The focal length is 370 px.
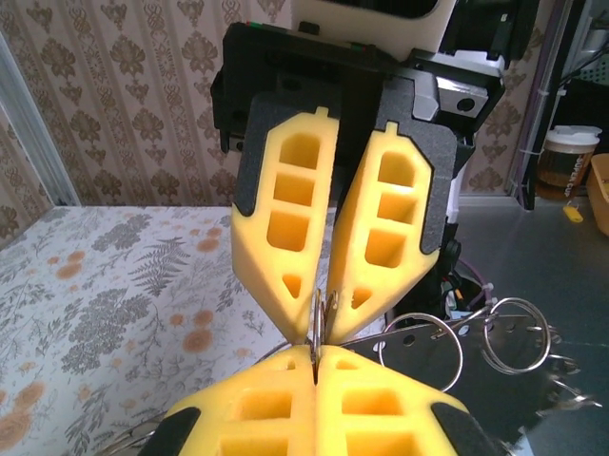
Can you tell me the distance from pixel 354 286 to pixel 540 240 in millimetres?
674

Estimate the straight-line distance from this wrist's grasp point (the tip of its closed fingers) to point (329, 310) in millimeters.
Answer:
15

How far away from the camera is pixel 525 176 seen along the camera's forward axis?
0.720 m

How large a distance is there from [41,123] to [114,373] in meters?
0.609

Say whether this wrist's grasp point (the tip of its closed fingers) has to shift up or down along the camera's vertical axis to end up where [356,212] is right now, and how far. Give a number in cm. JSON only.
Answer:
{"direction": "up", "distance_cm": 3.9}

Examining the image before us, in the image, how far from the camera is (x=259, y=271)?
0.328 feet

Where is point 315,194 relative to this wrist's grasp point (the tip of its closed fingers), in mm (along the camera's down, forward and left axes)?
(-44, 11, 0)

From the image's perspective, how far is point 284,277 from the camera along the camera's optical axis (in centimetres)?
10.0

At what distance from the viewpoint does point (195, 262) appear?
642 millimetres

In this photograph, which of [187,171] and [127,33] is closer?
[127,33]

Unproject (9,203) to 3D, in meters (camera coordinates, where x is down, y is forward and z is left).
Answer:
(-0.051, 0.757, 0.615)

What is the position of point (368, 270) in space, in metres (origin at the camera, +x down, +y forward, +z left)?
(0.011, 0.101, -0.017)

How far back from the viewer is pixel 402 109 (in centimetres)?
11.4

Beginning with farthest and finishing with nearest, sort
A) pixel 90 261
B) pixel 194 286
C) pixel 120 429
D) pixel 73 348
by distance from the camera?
pixel 90 261
pixel 194 286
pixel 73 348
pixel 120 429

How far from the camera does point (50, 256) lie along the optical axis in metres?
0.674

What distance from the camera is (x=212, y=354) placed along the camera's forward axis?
1.585 feet

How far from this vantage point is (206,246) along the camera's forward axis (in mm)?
677

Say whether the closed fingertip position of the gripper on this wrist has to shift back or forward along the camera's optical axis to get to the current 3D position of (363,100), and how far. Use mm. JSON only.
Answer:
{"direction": "forward", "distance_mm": 32}

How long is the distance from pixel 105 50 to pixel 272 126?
75.3 centimetres

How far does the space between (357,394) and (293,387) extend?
0.012m

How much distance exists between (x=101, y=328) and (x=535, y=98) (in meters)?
0.810

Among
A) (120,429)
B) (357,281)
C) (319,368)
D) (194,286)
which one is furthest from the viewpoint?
(194,286)

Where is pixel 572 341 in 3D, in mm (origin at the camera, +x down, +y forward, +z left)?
(145, 471, -340)

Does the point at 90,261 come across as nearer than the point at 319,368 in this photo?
No

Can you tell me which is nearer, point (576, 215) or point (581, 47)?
point (581, 47)

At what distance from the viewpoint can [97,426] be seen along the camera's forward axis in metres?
0.411

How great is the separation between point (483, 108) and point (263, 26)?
83mm
